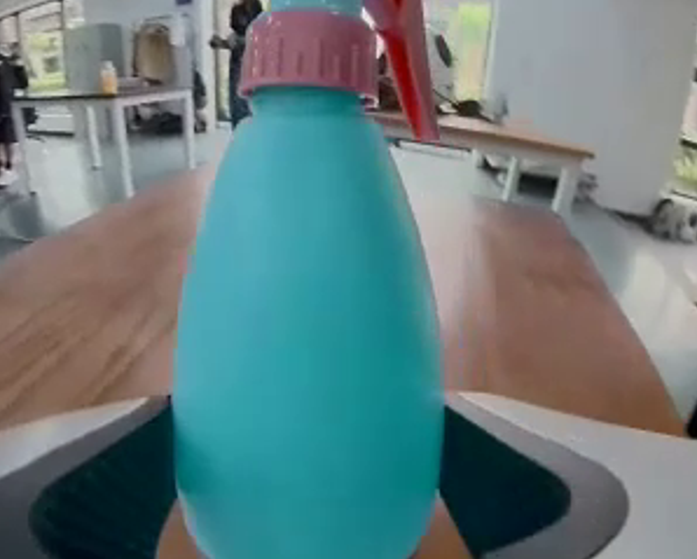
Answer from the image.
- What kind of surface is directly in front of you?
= It is a brown wooden tabletop.
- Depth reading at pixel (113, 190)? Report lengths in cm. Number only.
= 223.4
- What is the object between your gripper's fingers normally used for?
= It is normally used for spraying liquid, such as water or a cleaning solution.
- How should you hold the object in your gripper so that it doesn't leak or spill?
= Keep it upright with a firm but gentle grip on its body, and avoid squeezing it too hard.
